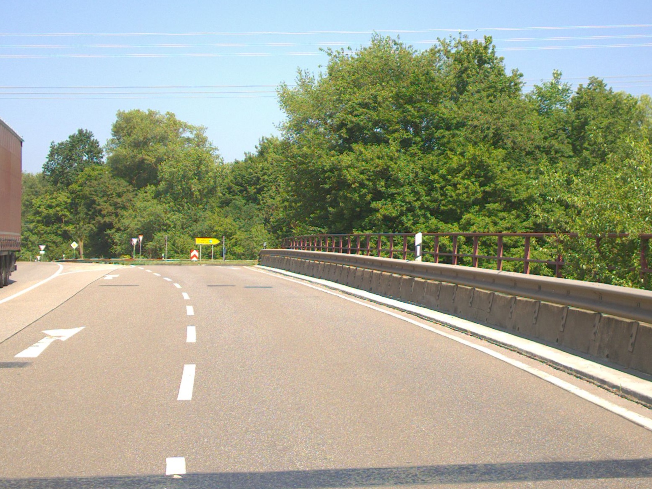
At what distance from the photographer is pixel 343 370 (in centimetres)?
1457

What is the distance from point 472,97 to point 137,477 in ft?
192

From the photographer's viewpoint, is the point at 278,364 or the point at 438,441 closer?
the point at 438,441

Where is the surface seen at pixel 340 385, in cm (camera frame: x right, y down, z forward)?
(13, 128, 1312)

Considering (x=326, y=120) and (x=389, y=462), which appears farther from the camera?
(x=326, y=120)

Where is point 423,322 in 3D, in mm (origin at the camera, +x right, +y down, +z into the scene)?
(1439, 1158, 21380)

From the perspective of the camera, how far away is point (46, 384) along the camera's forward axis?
13191 mm

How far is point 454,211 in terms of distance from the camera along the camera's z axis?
66.0 meters

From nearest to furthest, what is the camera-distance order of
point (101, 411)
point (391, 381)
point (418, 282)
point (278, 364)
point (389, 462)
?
point (389, 462) → point (101, 411) → point (391, 381) → point (278, 364) → point (418, 282)

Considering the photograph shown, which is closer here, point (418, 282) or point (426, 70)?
point (418, 282)

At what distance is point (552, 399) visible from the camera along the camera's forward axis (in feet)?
39.9

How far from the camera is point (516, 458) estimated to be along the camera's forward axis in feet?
30.0

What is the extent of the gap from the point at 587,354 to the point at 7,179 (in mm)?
19392

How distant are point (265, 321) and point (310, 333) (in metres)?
2.71

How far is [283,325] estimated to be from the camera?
21.0 meters

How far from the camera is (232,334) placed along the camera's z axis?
63.6 feet

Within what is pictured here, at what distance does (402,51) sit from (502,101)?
5036 mm

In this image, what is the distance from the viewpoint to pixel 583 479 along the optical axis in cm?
857

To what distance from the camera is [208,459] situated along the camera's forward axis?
910cm

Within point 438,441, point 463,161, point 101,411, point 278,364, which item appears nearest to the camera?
point 438,441

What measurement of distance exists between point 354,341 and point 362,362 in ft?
9.43

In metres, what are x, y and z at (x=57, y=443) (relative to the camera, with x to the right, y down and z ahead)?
(-1.81, 1.33, 9.75)

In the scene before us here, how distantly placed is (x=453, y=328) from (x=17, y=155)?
1705 cm
